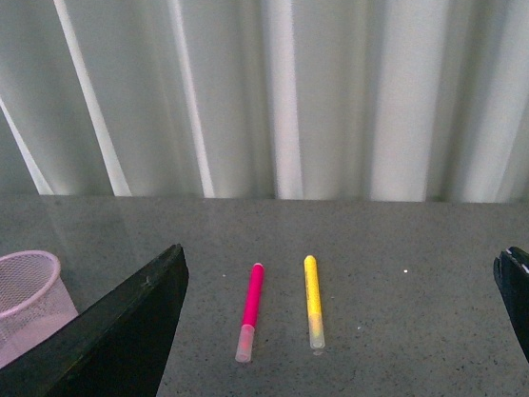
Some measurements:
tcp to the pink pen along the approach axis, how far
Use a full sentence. Along the gripper's pointing direction, the pink pen lies ahead of the fingertips by 21.6 centimetres.
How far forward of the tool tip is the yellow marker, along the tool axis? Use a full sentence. The yellow marker lies ahead of the gripper tips, along the gripper axis, by 23.3 centimetres.
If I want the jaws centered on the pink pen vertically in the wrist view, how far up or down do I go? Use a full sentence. In the gripper's frame, the pink pen sits relative to its pointing line, up or down, at 28.1 centimetres down.
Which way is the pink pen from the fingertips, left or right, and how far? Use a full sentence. Centering the tool tip on the pink pen calls for a sideways translation of 7.0 centimetres left.
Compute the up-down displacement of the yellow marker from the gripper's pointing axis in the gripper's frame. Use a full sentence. For the arm to point straight at the yellow marker, its up/down shift in the gripper's own frame is 28.3 centimetres down.
